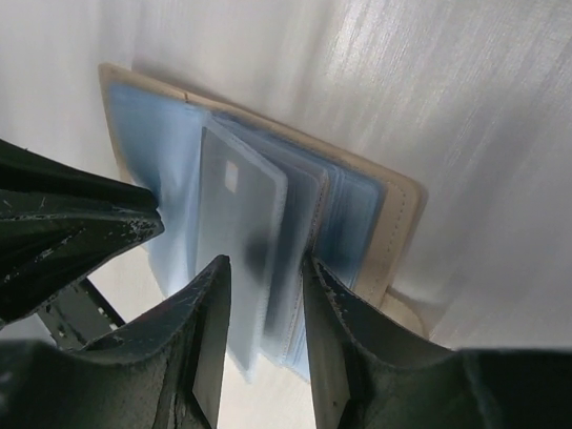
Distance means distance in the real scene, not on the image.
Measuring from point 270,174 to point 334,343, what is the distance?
7.5 cm

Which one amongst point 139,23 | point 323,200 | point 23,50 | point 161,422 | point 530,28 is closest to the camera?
point 161,422

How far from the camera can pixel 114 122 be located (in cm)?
20.7

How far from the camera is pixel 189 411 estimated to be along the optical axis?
0.240ft

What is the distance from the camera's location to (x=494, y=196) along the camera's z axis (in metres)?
0.111

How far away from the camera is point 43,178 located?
175 millimetres

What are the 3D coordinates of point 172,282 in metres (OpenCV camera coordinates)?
(-0.061, 0.037, 0.222)

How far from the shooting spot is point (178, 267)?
212 millimetres

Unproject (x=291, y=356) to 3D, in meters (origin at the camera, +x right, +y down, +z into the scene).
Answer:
(0.002, 0.062, 0.179)

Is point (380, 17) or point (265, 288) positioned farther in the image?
point (265, 288)

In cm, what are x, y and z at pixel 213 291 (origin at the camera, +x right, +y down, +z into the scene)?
(-1.8, 2.0, 10.5)

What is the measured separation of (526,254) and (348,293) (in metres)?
0.049

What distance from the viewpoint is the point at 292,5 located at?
0.132m

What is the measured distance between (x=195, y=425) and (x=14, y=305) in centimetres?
14.1

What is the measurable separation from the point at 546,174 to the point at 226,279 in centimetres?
8.9

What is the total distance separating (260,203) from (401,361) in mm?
94

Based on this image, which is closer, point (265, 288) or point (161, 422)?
point (161, 422)

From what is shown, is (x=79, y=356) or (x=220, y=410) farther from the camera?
(x=220, y=410)

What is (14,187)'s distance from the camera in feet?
0.566

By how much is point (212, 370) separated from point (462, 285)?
7.7 cm

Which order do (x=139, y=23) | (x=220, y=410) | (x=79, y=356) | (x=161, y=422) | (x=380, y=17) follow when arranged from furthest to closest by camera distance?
(x=220, y=410)
(x=139, y=23)
(x=380, y=17)
(x=161, y=422)
(x=79, y=356)

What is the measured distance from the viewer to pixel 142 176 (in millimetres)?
208

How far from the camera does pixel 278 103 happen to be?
0.484ft
